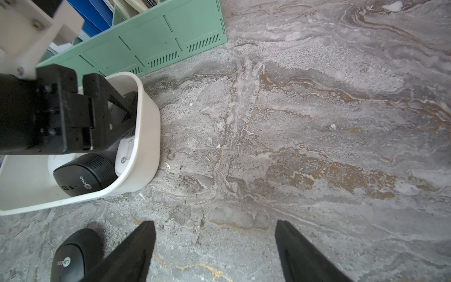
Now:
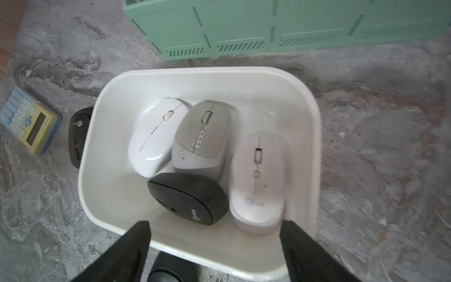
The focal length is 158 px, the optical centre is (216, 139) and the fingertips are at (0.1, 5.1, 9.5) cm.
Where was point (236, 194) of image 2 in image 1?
[117, 159]
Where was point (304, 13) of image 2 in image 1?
[145, 45]
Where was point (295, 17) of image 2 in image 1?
[143, 48]
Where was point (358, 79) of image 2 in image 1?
[196, 72]
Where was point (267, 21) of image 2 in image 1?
[129, 53]
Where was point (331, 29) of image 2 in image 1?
[168, 49]
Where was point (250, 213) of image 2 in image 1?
[123, 167]
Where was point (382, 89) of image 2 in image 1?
[207, 73]
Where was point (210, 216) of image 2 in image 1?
[95, 179]
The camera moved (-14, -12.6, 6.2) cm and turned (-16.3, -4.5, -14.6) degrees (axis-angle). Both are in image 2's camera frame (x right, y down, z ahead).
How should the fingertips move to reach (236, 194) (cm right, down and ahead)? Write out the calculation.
In image 1: (117, 159)
Lens distortion: small
With the camera's turn undone = (117, 159) rotated by (16.3, 4.5, 14.6) degrees = (135, 91)
Parallax in y = 91 - 194 = -103 px
Pixels from centre = 91 - 139 = -48 px
Depth = (focal length * move down - pixels from centre * move ahead) / parallax = (158 * (-12.6) - (-48) * 6.2) / (-103) = (-1990.8 - (-297.6)) / (-103) = -1693.2 / (-103) = 16.4 cm
Right of the camera ≈ 2.1 cm
Down from the camera ≈ 5.4 cm
From the fingertips = (right, down, depth) - fingertips = (2.1, 5.4, 16.4) - (0.1, 5.1, 9.5) = (2.0, 0.3, 6.9) cm
Is that point where the fingertips would close? no
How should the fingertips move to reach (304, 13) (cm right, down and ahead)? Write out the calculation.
In image 1: (145, 45)
Lens distortion: small
With the camera's turn undone = (145, 45) rotated by (16.3, 4.5, 14.6) degrees = (181, -45)
Parallax in x = 181 - 304 = -123 px
Pixels from centre = 181 - 216 = -35 px
Depth = (focal length * move right - pixels from centre * move ahead) / parallax = (158 * (-14) - (-35) * 6.2) / (-123) = (-2212 - (-217)) / (-123) = -1995 / (-123) = 16.2 cm
Right of the camera ≈ 9.1 cm
Down from the camera ≈ -12.0 cm
From the fingertips = (right, down, depth) - fingertips = (9.1, -12.0, 16.2) - (0.1, 5.1, 9.5) = (9.0, -17.1, 6.7) cm
Is that point where the fingertips would close? no
